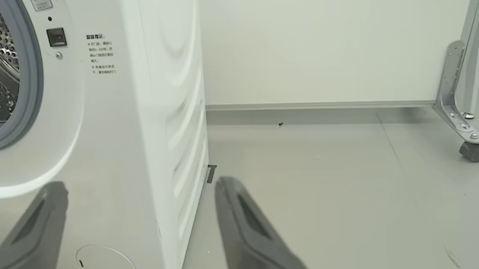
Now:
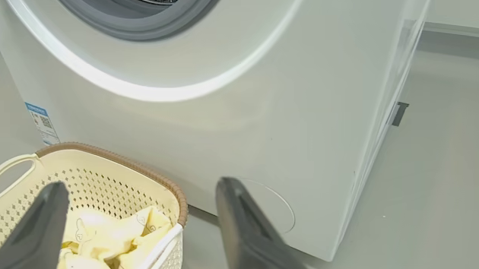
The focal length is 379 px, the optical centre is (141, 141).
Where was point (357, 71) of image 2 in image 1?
[129, 152]
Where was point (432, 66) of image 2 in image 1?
[228, 135]
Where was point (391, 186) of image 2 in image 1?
[212, 227]
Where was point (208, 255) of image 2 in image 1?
out of view
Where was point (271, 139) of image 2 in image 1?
[97, 209]
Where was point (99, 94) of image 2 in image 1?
out of view
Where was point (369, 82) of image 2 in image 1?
[138, 158]
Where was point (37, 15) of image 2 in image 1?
out of view
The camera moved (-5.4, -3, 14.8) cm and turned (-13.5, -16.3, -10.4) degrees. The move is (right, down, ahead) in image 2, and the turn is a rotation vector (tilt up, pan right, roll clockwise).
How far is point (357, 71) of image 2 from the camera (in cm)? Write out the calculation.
In image 1: (129, 152)
Lens distortion: small
Corrected for the turn = (129, 152) rotated by (13.5, 16.3, 10.4) degrees = (246, 68)
Parallax in x = 246 - 357 = -111 px
Pixels from centre = 246 - 141 = 105 px
Depth = (focal length × move right - pixels from centre × move ahead) / parallax = (379 × (-5.4) - 105 × 14.8) / (-111) = (-2046.6 - 1554) / (-111) = -3600.6 / (-111) = 32.4 cm
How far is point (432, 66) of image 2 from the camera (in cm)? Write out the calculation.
In image 1: (228, 135)
Lens distortion: too large to triangulate
Estimated depth ≈ 83.6 cm
